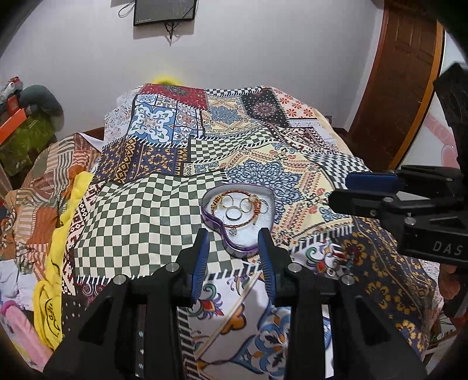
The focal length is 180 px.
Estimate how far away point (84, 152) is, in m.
0.587
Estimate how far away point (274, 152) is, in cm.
35.9
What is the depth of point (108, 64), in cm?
78.6
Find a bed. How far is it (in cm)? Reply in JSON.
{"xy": [140, 210], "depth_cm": 23.0}
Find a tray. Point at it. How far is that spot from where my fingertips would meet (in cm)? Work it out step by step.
Where the fingertips would meet: at (234, 235), depth ≈ 13.1 cm
Tray: at (211, 218), depth ≈ 22.3 cm
Forward = object depth - fingertip depth = 22.3 - 13.1 = 9.2 cm
Right of the fingertips ≈ -2.9 cm
Down from the fingertips ≈ 0.3 cm
Total distance = sqrt(forward^2 + right^2 + down^2) = sqrt(9.2^2 + (-2.9)^2 + 0.3^2) = 9.7 cm
